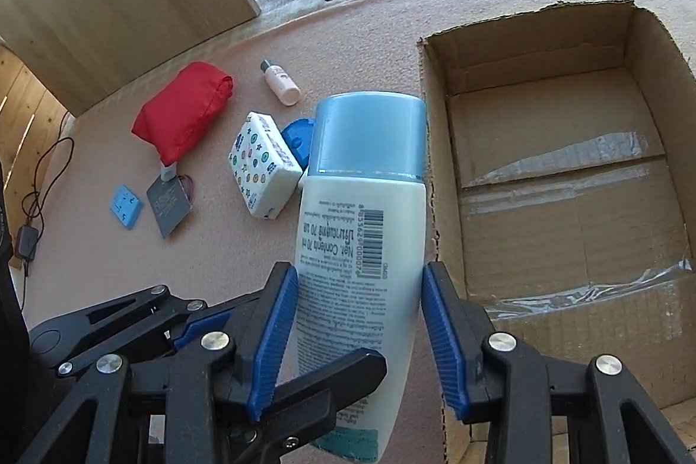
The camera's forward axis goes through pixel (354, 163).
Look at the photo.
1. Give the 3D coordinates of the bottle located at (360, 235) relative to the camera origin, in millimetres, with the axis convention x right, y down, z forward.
[1, 18, 111]
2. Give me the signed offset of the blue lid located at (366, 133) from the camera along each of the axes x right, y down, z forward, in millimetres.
[3, -14, 116]
